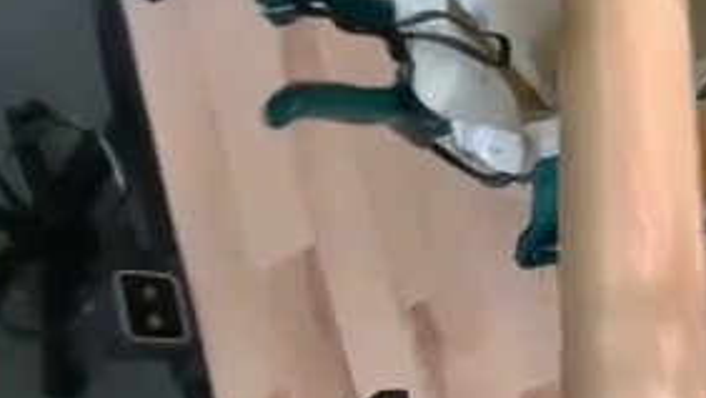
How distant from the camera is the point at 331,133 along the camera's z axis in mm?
481

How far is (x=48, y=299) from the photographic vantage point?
1921mm

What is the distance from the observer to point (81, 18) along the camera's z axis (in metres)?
2.11

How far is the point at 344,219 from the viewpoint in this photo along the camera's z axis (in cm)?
46.4

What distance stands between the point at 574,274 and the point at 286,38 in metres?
0.45

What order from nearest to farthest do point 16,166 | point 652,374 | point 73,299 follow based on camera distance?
point 652,374 → point 73,299 → point 16,166

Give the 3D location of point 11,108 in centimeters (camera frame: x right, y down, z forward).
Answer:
(-83.9, -21.6, 217.8)

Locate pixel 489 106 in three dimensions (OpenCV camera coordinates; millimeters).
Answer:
(47, -31, 273)

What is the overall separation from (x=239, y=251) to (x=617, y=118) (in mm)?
427

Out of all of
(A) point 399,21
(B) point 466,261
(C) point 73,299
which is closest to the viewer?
(A) point 399,21

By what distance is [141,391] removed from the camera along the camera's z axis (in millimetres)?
1726

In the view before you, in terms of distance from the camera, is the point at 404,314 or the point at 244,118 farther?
the point at 244,118

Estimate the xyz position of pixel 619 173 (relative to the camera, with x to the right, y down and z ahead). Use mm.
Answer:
(30, -3, 88)

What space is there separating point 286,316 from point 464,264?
0.385ft

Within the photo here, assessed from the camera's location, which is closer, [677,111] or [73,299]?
[677,111]

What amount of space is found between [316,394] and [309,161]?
0.443ft

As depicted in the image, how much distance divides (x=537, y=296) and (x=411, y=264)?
75 millimetres

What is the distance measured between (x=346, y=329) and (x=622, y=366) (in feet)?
1.23

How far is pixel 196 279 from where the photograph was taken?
1.705ft

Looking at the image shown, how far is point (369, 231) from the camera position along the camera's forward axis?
0.45 m

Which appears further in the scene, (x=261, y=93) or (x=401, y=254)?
(x=261, y=93)

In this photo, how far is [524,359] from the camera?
1.269 ft

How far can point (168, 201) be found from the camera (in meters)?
0.55
